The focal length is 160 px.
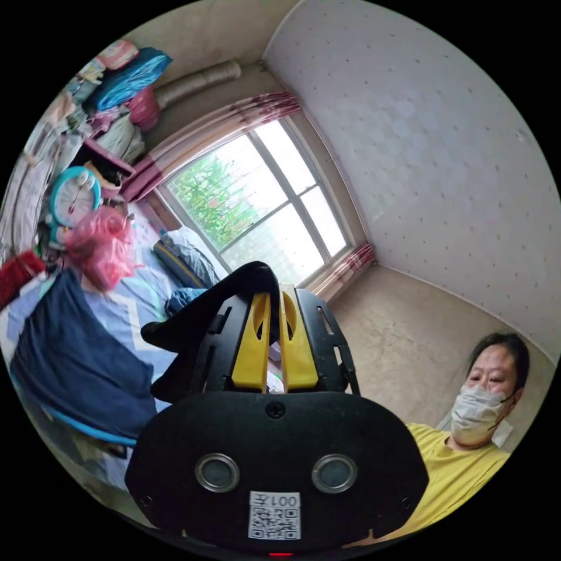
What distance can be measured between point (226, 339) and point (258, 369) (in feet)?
0.075

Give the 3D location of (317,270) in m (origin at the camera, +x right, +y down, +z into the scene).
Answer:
(0.668, -0.279, 3.150)

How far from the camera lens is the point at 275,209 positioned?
2.535 meters

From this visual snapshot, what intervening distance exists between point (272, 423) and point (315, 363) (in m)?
0.034

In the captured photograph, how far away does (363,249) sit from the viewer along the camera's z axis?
9.917 ft

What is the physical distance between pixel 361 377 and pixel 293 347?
2.576m

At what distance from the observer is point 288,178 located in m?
2.382

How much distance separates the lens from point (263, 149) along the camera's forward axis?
206.4cm

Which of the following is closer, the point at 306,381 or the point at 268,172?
the point at 306,381

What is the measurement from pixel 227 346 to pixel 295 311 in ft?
0.145

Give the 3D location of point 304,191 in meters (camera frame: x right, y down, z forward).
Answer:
(0.377, -1.573, 2.537)

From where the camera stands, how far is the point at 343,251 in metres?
3.171

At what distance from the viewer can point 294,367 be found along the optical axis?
68 millimetres

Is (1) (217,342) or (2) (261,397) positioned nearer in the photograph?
(2) (261,397)

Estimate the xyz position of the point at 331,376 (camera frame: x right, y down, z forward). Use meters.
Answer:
(0.021, 0.040, 0.063)

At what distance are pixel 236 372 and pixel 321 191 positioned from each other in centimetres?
313.5

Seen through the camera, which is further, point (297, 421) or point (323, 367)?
point (323, 367)

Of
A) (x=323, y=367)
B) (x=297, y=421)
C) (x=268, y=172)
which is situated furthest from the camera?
(x=268, y=172)

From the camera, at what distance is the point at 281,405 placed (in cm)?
4.8

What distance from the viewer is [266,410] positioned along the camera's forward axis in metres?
0.046

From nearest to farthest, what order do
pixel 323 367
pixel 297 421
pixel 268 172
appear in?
pixel 297 421
pixel 323 367
pixel 268 172

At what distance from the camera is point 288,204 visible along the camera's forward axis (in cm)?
256.3

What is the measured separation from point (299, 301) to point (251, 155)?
2852mm
